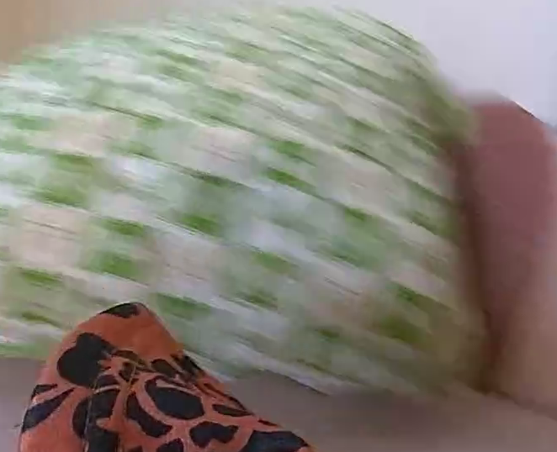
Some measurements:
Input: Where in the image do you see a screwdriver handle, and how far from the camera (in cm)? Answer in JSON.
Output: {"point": null, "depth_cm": null}
Input: Give a pixel on any garment, and its distance along the optical axis in cm. Answer in JSON.
Output: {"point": [154, 414], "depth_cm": 12.1}
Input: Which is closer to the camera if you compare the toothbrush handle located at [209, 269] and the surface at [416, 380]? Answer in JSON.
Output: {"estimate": null}
